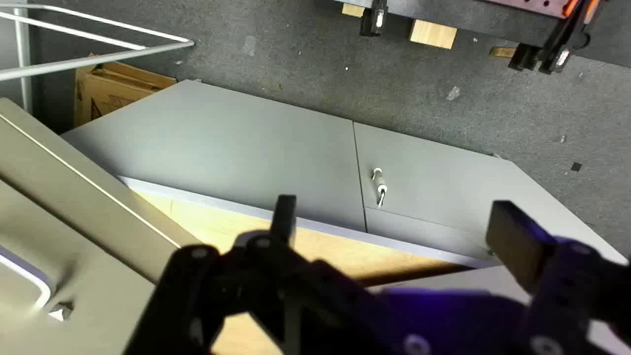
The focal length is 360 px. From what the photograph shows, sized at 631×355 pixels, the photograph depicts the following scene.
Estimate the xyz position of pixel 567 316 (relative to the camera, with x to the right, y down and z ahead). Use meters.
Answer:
(0.058, 0.032, 0.084)

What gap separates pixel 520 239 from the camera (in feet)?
0.429

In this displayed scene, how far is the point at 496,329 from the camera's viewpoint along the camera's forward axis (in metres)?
0.086

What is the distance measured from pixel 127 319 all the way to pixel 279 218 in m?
0.440

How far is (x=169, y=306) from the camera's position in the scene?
0.091 metres

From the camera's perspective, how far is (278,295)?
99 mm

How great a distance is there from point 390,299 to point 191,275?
0.185 ft

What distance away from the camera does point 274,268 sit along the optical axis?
10.5 cm

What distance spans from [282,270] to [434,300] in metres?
0.043

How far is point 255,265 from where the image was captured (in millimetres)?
112

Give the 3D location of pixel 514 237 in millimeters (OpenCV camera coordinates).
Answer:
(73, 22, 134)

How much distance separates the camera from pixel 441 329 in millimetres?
88

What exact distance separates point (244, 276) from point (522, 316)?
7.8 centimetres

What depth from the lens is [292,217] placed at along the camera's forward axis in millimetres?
141

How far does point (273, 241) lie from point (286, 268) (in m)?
0.022

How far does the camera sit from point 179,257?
0.362ft

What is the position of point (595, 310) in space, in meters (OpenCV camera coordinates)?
(0.087, 0.041, 0.113)
